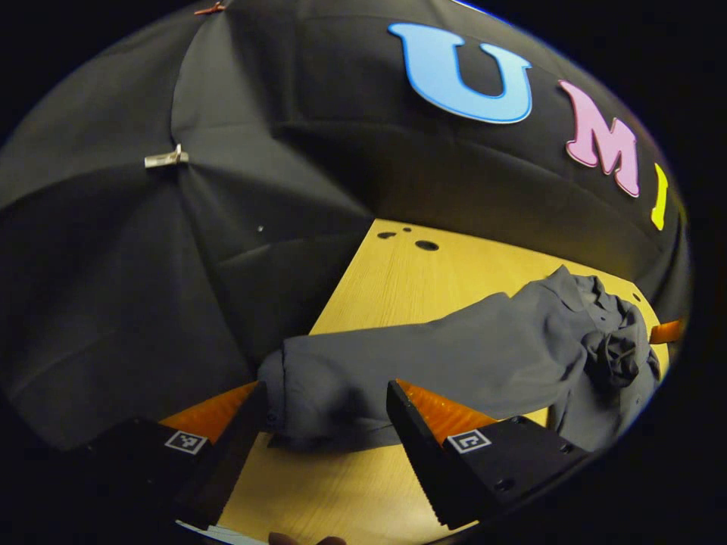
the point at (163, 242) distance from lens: 0.353 meters
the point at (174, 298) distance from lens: 0.385 meters
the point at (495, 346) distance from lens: 0.253 meters
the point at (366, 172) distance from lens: 0.538 meters
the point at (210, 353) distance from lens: 0.456 meters
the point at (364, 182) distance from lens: 0.565 meters
